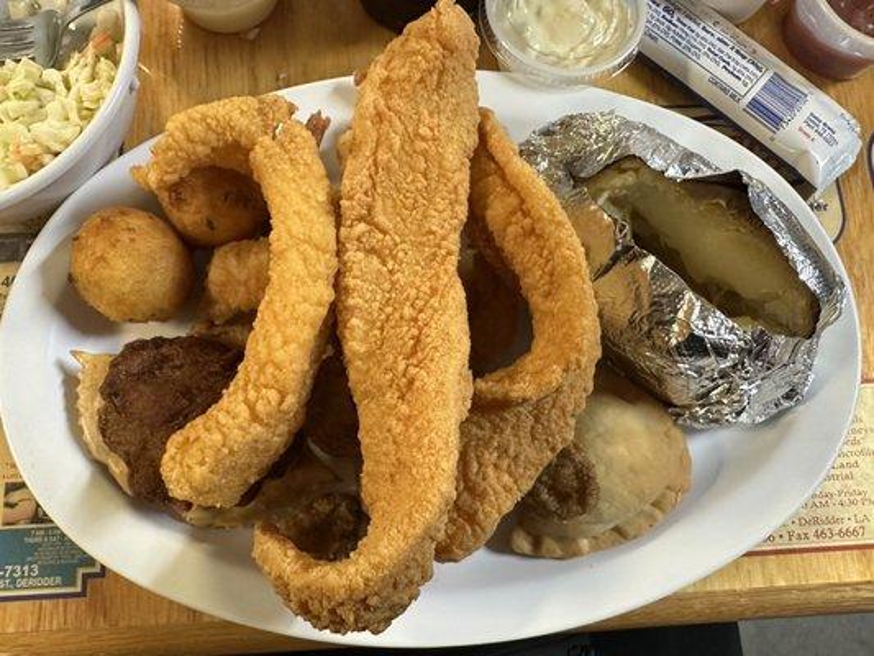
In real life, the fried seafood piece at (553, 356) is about 14.6 cm long.
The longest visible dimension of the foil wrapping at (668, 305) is 12.6 cm.
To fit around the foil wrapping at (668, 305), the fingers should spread 7.9 cm.
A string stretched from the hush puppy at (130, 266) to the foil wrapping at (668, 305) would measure 18.8 cm.
